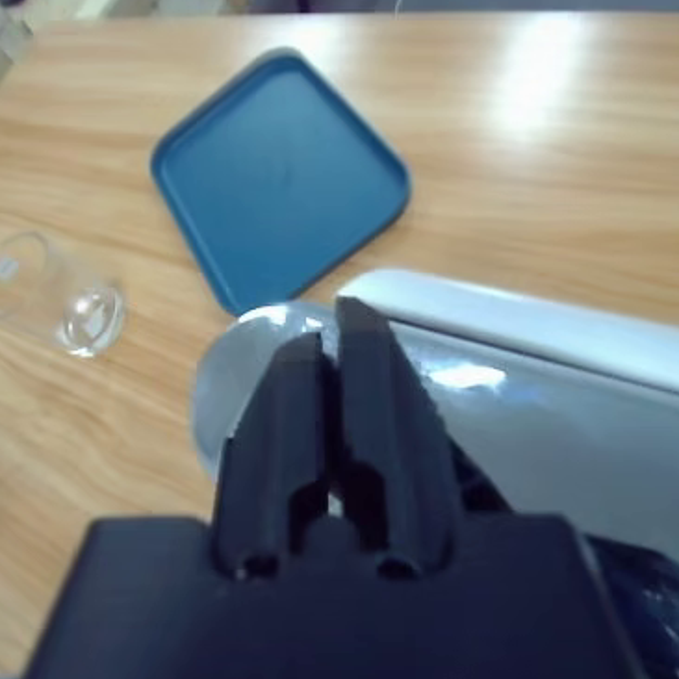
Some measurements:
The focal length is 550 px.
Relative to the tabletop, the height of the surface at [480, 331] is 22.4 centimeters.
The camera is 31.8 centimeters above the tabletop.
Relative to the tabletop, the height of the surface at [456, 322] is 22.4 centimeters.
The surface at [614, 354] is 21.9 centimeters above the tabletop.
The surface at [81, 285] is 4.1 centimeters above the tabletop.
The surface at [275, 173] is 0.0 centimeters above the tabletop.
